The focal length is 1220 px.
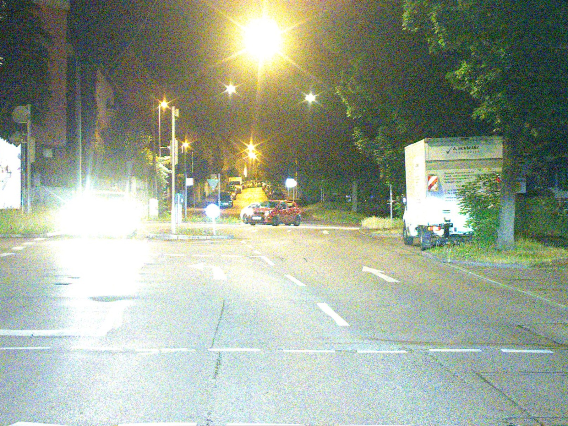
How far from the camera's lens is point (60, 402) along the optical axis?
8886 millimetres

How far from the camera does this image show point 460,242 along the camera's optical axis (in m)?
34.1

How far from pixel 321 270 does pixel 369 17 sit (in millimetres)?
22426

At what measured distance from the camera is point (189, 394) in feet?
30.6

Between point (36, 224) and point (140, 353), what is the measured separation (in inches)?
1095

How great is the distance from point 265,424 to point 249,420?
21cm

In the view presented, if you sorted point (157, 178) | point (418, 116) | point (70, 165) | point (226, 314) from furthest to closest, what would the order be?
point (157, 178) → point (70, 165) → point (418, 116) → point (226, 314)

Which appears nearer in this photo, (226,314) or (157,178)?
(226,314)

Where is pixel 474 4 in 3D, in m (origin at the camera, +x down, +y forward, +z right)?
(-4.44, 26.14, 4.08)

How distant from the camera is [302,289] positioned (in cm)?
1947

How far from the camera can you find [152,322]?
14561 millimetres

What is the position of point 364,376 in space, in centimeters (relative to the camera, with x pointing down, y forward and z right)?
(137, 1031, 68)

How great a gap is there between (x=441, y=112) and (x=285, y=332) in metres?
30.2

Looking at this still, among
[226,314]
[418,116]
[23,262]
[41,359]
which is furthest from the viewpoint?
[418,116]

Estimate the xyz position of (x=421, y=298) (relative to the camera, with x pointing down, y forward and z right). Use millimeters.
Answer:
(1284, 18384, 2081)

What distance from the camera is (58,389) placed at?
9365 mm

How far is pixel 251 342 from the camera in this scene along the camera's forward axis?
12773mm

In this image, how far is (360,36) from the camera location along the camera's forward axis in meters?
45.2

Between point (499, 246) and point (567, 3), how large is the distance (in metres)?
6.12

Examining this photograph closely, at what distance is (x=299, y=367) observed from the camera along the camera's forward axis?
10832 millimetres

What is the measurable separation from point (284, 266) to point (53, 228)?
15.3m

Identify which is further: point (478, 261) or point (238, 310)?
point (478, 261)

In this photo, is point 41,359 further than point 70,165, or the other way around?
point 70,165
